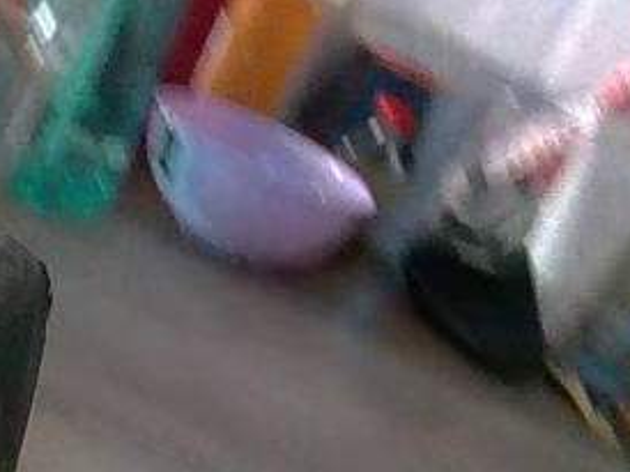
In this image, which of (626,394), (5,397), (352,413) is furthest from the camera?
(626,394)

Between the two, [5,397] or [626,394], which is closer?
[5,397]

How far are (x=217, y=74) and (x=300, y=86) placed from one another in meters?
0.06

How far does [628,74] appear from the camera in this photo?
63.8 cm

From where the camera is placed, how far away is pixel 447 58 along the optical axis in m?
0.67

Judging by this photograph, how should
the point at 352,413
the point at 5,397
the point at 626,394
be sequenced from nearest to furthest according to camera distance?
the point at 5,397 < the point at 352,413 < the point at 626,394

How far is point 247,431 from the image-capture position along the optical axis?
0.36 meters

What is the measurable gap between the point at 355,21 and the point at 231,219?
0.734 feet

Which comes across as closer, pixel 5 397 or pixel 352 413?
pixel 5 397

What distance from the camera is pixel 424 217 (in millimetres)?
638

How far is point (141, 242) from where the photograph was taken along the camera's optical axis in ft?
1.60

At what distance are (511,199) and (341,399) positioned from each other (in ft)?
0.79

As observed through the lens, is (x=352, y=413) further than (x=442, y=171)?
No

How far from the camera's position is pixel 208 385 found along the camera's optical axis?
0.38 metres

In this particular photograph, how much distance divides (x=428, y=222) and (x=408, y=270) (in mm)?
45

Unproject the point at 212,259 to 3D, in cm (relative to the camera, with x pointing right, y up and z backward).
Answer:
(-5.8, -1.3, -51.8)

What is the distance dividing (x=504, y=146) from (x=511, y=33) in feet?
0.33

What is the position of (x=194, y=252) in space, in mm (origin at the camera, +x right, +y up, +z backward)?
(-68, -9, -512)

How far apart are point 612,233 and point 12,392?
56.3cm

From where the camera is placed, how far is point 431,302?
1.893 ft

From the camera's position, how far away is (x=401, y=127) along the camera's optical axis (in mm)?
623

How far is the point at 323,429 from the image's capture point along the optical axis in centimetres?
39.5

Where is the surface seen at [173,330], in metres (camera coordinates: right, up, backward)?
(-0.064, -0.042, -0.413)
